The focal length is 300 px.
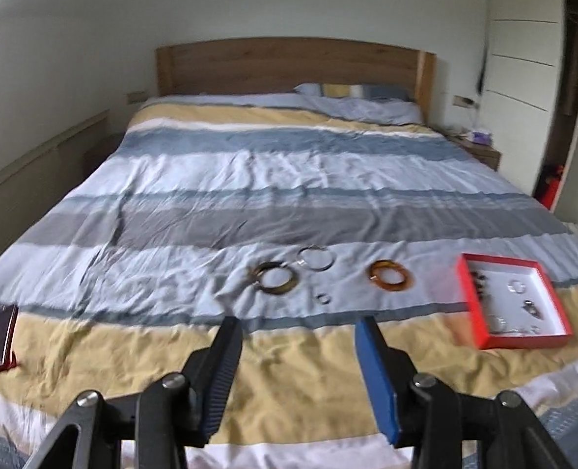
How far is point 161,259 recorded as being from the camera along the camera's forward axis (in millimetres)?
535

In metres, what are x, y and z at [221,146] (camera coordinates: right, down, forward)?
(-0.262, -0.340, 1.119)

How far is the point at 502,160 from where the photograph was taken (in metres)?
1.689

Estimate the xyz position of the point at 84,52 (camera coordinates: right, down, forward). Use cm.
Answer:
(-132.5, -117.9, 134.2)

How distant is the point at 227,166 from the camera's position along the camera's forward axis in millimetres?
945

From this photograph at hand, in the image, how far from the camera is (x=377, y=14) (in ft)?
5.065

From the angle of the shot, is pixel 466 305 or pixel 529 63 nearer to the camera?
pixel 466 305

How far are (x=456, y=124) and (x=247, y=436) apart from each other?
2398 millimetres

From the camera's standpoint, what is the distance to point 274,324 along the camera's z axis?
426 millimetres

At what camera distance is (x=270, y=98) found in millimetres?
1556

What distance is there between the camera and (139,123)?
4.395ft

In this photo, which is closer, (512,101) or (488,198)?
(488,198)

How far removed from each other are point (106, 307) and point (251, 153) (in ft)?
2.528

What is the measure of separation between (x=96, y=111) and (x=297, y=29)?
4.756 feet

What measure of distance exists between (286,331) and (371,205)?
440 millimetres

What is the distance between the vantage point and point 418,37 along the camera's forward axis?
1.616 meters

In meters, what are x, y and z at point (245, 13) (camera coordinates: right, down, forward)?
(-0.286, -1.406, 1.523)

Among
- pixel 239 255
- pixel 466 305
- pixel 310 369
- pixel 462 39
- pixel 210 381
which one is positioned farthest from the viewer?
pixel 462 39

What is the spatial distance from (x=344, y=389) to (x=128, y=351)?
11.86 inches

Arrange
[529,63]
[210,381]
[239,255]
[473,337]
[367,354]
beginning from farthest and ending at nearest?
[529,63]
[239,255]
[473,337]
[367,354]
[210,381]

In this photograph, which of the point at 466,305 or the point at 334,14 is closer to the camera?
the point at 466,305

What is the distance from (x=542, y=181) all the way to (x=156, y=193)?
6.813 feet

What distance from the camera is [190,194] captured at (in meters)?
0.766
